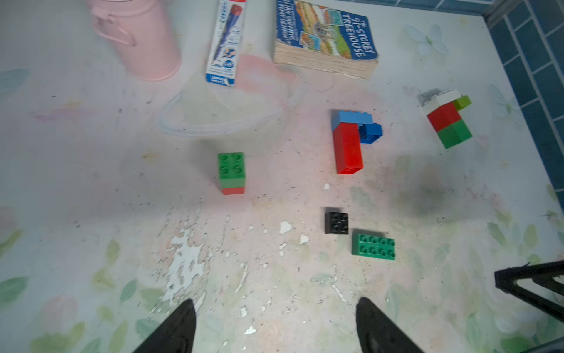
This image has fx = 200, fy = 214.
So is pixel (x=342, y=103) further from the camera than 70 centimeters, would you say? No.
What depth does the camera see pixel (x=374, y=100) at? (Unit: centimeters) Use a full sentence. The estimated depth of pixel (x=374, y=100) from the camera is 40.5 centimeters.
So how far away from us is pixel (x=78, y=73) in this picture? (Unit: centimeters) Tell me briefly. Pixel (x=78, y=73) sits 31.2 centimeters from the camera.
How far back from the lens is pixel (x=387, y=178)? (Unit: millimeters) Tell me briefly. Pixel (x=387, y=178) lies at roughly 367 millimeters from the camera.
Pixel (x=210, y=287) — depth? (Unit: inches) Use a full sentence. In this image, the depth of pixel (x=210, y=287) is roughly 10.8 inches.
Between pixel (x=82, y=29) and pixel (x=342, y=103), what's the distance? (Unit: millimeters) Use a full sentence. A string stretched from pixel (x=82, y=29) to pixel (x=342, y=103) would measure 464 millimeters.
